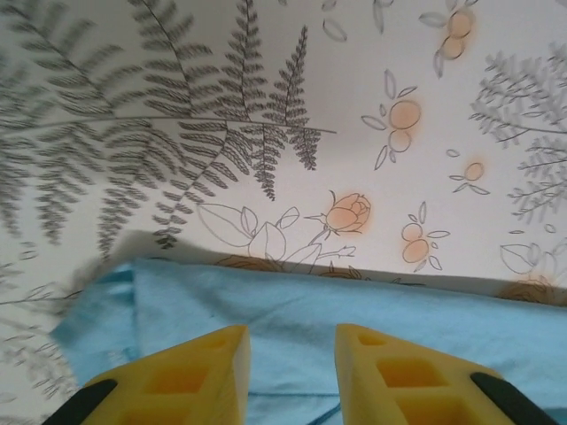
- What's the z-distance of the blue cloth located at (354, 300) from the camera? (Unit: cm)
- About 14.8 cm.
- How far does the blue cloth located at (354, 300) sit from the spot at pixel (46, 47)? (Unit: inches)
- 5.6 in or so.
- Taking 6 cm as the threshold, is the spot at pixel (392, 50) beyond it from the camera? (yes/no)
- yes
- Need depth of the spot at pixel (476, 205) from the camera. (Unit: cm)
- It's about 15.4 cm away.
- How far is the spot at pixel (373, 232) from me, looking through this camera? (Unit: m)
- It's roughly 0.149 m from the lens.
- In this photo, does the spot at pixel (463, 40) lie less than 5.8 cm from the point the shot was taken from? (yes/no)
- no
